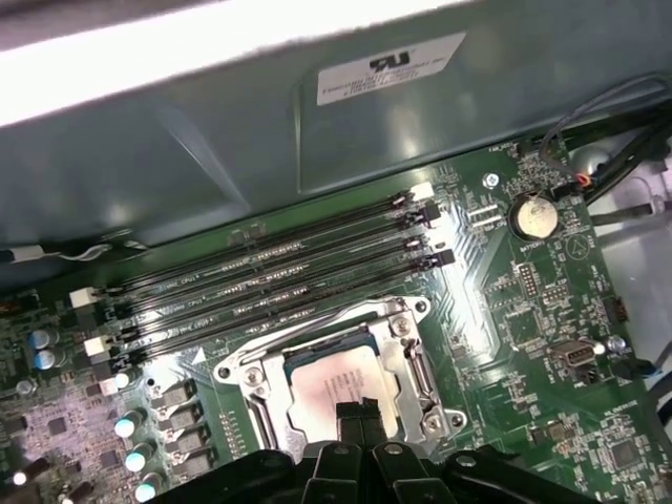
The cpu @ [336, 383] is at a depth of 18.2 cm.
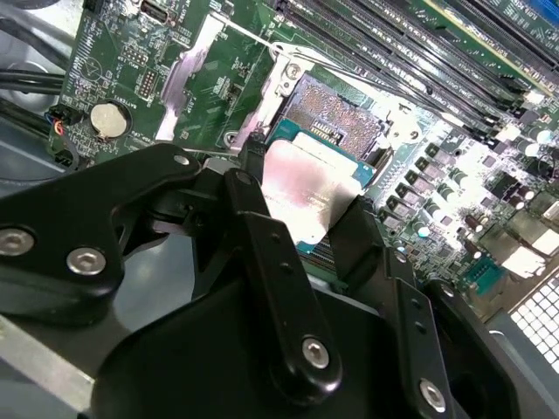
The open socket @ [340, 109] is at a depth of 19.8 cm.
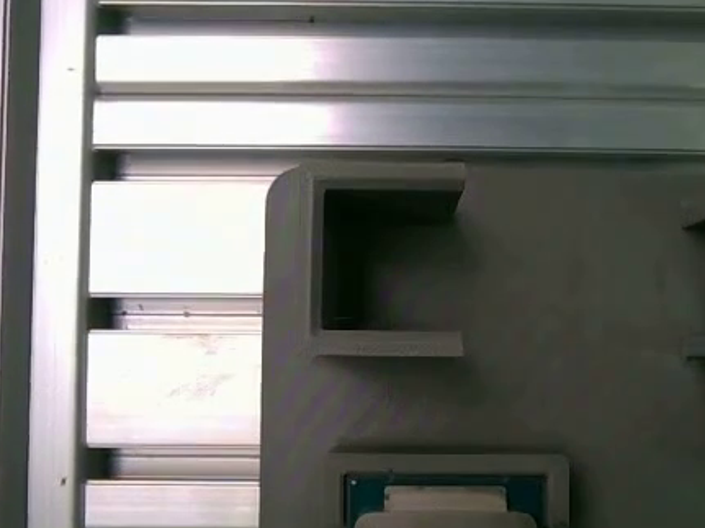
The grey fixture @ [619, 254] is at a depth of 16.3 cm.
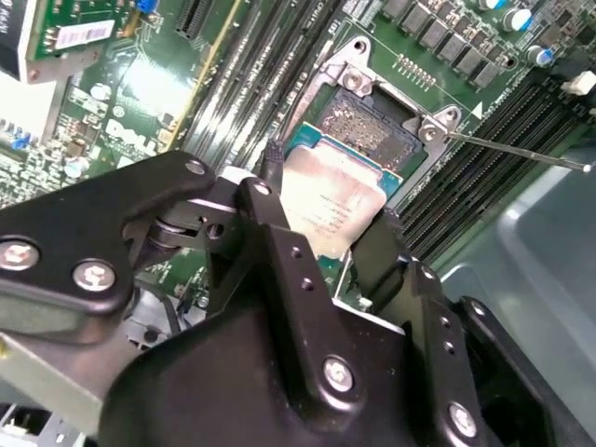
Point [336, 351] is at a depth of 6.5 cm.
